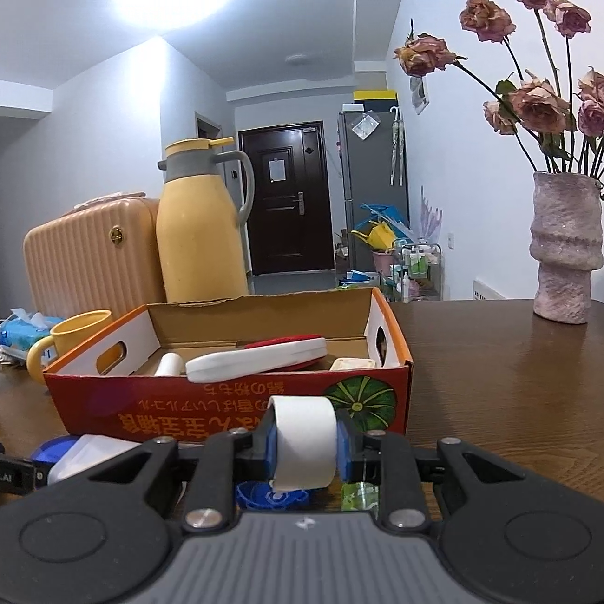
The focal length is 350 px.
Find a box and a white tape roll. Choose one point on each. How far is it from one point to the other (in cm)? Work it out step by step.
Box: pixel (126, 403), depth ≈ 25.3 cm
White tape roll: pixel (305, 420), depth ≈ 12.1 cm
Difference in the image plane ≈ 15.0 cm
Depth difference = 25.3 − 12.1 = 13.2 cm
Total distance = √(difference in the image plane² + depth difference²) = √(15.0² + 13.2²) = 20.0 cm
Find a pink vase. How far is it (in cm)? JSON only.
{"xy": [565, 229], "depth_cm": 39.2}
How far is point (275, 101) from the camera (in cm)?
390.4
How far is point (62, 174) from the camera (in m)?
2.440
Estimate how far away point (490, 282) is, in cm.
124.6
